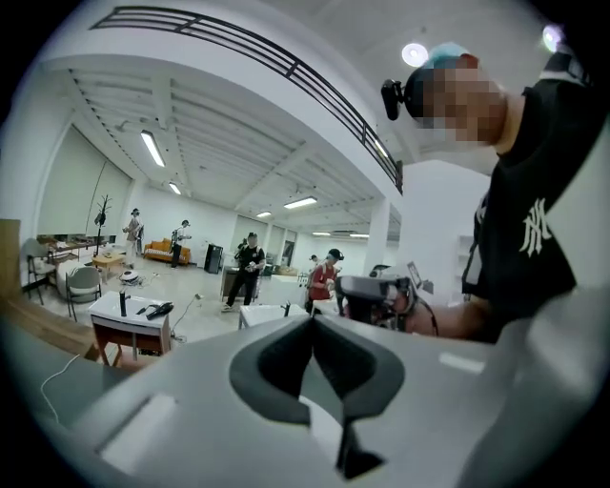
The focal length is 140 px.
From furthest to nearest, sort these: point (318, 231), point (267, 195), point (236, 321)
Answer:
1. point (318, 231)
2. point (267, 195)
3. point (236, 321)

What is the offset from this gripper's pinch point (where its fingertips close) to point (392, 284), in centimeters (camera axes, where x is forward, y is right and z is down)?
(7.1, 10.8, 0.5)

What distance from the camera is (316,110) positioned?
121.0cm

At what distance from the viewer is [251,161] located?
2.24 metres

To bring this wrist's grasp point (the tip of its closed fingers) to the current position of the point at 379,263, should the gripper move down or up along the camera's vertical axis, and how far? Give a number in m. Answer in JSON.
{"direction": "down", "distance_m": 0.269}

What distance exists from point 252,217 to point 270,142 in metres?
3.97

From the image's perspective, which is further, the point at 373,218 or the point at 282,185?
the point at 282,185

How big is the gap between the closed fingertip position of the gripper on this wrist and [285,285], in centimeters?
384.7

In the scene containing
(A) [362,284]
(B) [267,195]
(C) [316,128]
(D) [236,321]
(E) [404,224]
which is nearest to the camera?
(A) [362,284]

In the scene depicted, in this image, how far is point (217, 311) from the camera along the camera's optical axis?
7.587 feet

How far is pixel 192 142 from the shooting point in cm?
170.1

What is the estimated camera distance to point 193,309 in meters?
2.04

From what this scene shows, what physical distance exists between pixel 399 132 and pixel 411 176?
1646mm

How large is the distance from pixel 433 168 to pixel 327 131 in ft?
8.52

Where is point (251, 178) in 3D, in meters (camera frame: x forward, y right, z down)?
(2.896, -1.296, -1.433)

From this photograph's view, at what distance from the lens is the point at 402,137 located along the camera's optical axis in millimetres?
3124

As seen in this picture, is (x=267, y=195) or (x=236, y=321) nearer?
(x=236, y=321)

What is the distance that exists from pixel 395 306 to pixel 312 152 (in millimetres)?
1942

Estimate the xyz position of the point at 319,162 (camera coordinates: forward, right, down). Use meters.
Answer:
(2.081, 0.159, -1.272)

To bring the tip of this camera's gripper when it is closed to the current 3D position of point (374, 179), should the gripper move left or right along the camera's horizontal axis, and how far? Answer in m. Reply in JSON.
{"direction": "right", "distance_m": 0.951}

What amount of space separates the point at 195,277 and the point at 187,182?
2.83m

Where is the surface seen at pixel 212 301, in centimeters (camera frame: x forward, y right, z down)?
(257.1, -206.1, 123.8)

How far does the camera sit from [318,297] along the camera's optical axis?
2.18m

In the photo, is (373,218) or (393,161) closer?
(373,218)

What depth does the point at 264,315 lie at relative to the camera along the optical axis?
1264mm

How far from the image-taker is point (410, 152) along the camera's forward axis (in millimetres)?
3498

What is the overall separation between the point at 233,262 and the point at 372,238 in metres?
4.95
